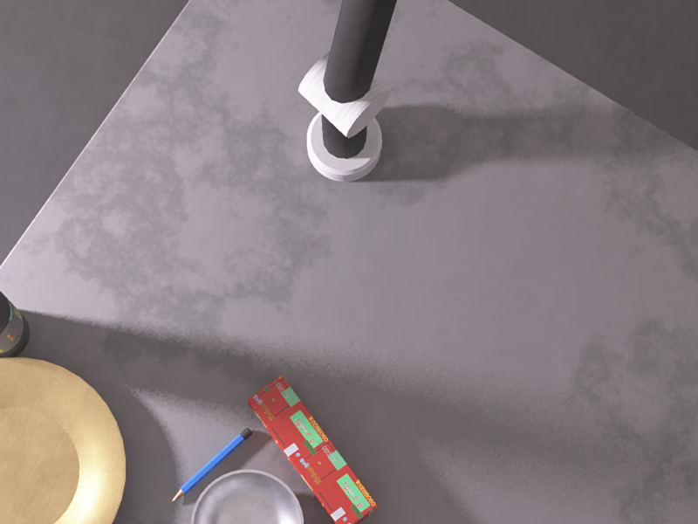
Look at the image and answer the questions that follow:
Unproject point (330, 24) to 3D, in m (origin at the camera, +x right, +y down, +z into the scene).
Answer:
(-0.022, -0.275, 2.020)

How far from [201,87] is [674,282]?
57.9 cm

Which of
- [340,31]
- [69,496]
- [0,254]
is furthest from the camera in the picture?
[0,254]

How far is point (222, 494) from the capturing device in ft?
6.19

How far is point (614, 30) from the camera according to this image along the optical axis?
105.72 inches

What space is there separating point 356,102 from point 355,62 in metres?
0.09

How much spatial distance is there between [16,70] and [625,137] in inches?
42.50

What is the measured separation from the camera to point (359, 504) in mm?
1861

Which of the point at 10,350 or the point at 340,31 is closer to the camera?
the point at 340,31

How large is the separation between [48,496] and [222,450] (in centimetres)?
19.5

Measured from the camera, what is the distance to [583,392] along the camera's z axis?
1.92 meters

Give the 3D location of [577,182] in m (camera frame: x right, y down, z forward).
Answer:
(0.259, -0.091, 1.978)

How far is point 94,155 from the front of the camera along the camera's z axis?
198.5 cm

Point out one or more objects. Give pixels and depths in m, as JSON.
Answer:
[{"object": "pencil", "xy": [214, 463], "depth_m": 1.898}]

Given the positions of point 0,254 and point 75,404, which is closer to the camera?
point 75,404

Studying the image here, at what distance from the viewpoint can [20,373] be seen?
1911 millimetres

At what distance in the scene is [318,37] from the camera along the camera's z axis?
201.6 cm

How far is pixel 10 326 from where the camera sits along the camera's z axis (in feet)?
6.02
